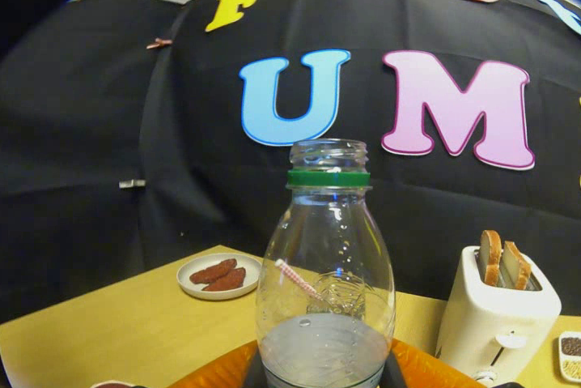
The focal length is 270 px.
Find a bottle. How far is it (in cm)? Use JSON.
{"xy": [328, 279], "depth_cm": 9.1}
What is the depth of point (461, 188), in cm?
48.2
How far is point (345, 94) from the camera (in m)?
0.53
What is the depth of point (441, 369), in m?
0.10
